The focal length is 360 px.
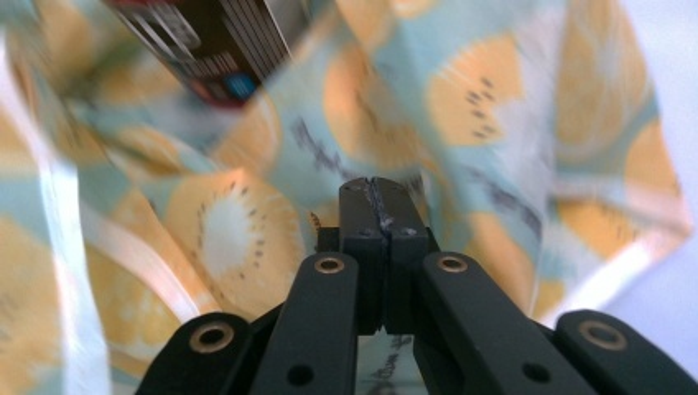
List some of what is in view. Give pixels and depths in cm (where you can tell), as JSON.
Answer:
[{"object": "can", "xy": [204, 41], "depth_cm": 11.3}, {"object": "cloth", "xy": [494, 106]}]

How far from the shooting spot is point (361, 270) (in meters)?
0.078

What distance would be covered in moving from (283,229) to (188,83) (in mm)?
73

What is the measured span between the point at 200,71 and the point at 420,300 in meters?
0.106

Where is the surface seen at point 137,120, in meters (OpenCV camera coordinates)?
(-0.089, -0.032, 0.150)

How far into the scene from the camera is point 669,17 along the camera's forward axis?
0.130 meters

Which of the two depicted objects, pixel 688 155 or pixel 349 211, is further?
pixel 688 155

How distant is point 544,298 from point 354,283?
0.173ft

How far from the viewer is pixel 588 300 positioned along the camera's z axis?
85 millimetres

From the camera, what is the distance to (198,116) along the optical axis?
15.3cm

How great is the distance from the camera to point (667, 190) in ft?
0.289

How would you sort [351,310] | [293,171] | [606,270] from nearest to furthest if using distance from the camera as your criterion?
[351,310], [606,270], [293,171]

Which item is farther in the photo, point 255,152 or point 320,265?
point 255,152

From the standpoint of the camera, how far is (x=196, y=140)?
0.144 metres

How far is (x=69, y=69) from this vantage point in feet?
0.492

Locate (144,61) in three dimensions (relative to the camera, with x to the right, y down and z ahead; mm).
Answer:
(-95, -63, 164)

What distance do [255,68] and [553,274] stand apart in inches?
4.48

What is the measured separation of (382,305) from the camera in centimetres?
8.1
